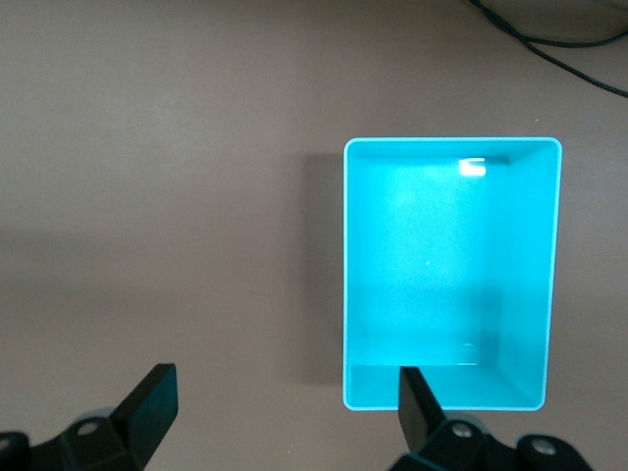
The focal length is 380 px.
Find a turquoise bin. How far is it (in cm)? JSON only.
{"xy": [452, 216], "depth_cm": 52.5}
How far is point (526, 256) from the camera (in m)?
0.472
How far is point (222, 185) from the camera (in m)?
0.530
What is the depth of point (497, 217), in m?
0.522
